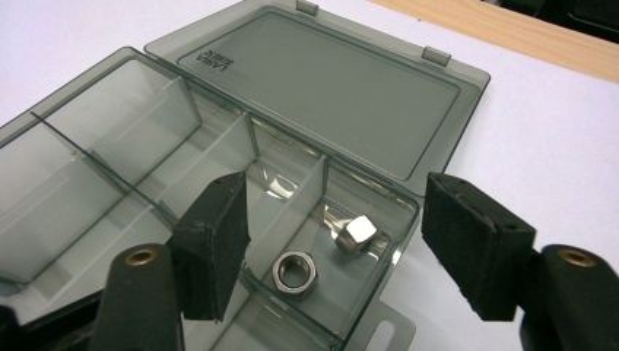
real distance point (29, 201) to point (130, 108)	8.7 centimetres
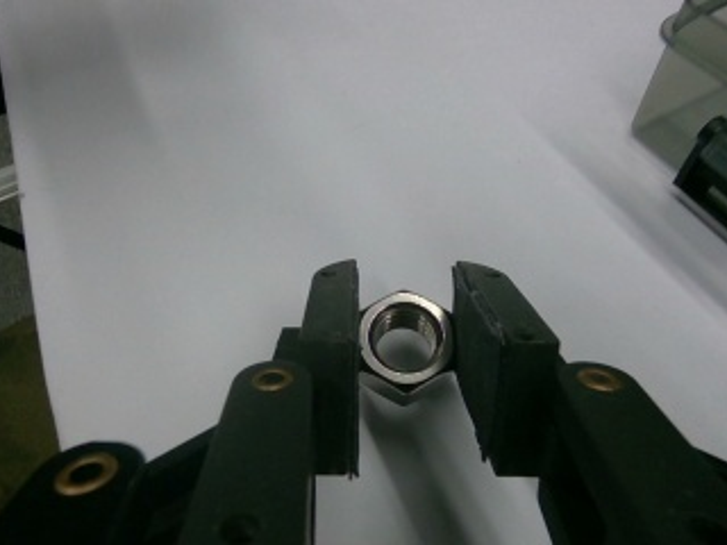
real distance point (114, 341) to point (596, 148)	14.9 centimetres
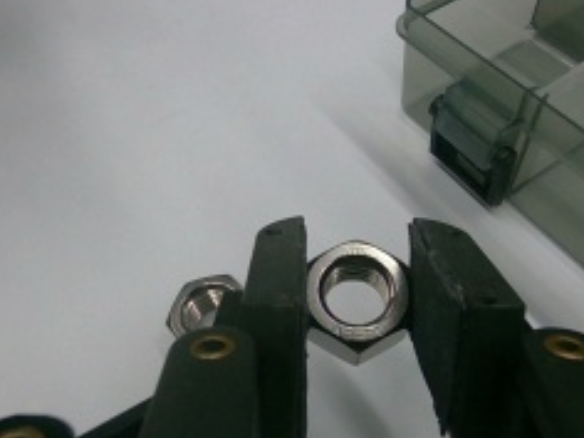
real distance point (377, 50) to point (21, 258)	14.3 centimetres
